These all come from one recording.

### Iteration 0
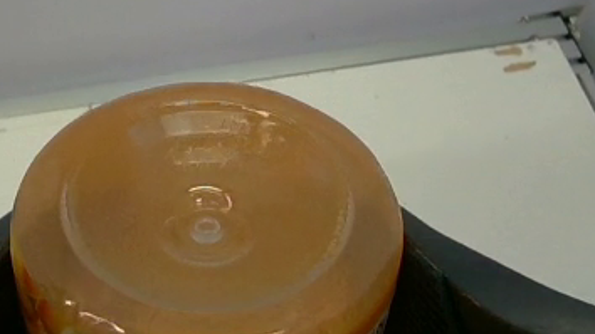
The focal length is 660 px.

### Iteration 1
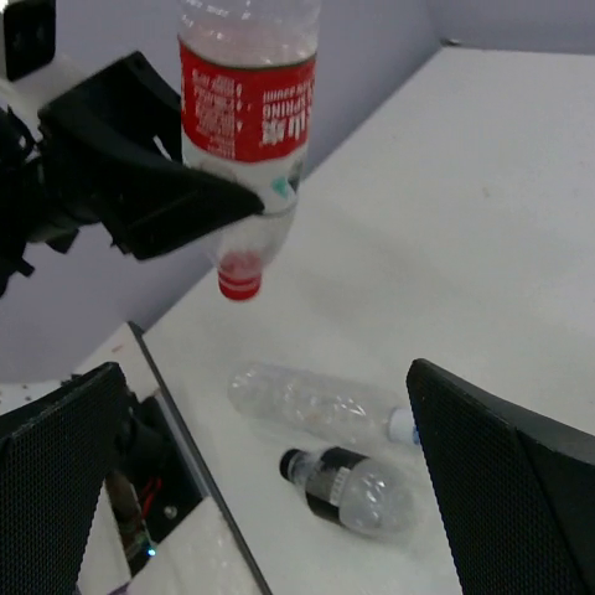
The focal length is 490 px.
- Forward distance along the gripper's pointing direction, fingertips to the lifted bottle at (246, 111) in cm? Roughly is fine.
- Approx. 14 cm.

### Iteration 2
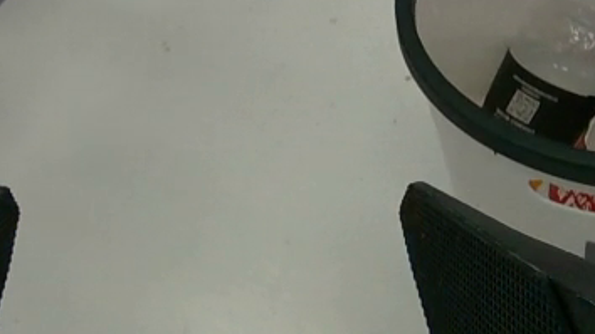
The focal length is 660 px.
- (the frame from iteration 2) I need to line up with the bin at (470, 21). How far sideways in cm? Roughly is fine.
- 14 cm to the right.

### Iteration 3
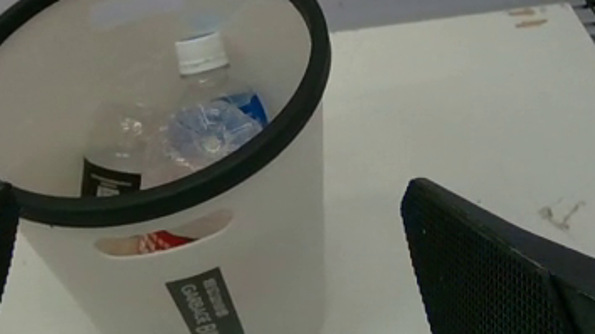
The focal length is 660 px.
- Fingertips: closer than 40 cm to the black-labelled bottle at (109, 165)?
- yes
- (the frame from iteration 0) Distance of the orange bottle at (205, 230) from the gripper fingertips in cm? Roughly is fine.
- Looks like 5 cm.
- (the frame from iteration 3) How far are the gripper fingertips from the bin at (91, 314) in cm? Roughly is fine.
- 25 cm from the fingertips.
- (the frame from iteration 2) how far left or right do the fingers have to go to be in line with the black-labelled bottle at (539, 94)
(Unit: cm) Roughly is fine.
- It comes to 18 cm to the right.
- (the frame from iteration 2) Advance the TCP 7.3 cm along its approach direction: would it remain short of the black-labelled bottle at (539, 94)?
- yes
